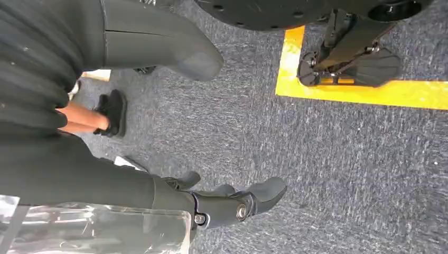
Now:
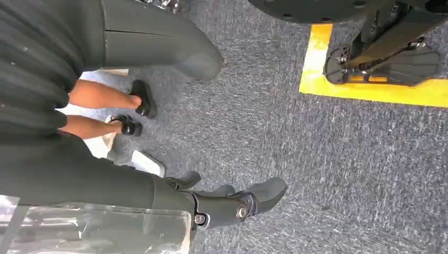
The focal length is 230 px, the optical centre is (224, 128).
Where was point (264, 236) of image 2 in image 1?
[246, 236]
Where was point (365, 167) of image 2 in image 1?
[337, 165]
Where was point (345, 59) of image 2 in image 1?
[315, 62]
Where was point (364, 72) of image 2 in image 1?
[333, 75]
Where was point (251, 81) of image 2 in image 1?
[230, 85]
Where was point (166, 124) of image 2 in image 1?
[148, 128]
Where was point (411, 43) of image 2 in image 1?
[367, 48]
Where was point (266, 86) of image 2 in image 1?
[244, 89]
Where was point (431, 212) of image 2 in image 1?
[396, 205]
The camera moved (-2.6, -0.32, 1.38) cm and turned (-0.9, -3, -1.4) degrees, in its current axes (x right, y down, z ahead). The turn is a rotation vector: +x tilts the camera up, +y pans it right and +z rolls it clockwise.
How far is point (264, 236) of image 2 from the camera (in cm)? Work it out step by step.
Same point in image 1: (246, 236)
Lens distortion: small
Corrected for the turn = (246, 236) rotated by (0.9, 3, 1.4) degrees = (255, 233)
Disparity in x = 255 - 264 = -9 px, too small to triangulate
Depth ≈ 73.7 cm
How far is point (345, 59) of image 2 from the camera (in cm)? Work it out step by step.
Same point in image 1: (315, 62)
Lens distortion: small
Corrected for the turn = (315, 62) rotated by (0.9, 3, 1.4) degrees = (331, 59)
Disparity in x = 331 - 345 = -14 px
Pixels from centre = 331 - 224 = 107 px
Depth = (focal length * move right - pixels from centre * move ahead) / disparity = (230 * (-2.6) - 107 * 1.38) / (-14) = (-598 - 147.66) / (-14) = -745.66 / (-14) = 53.3 cm
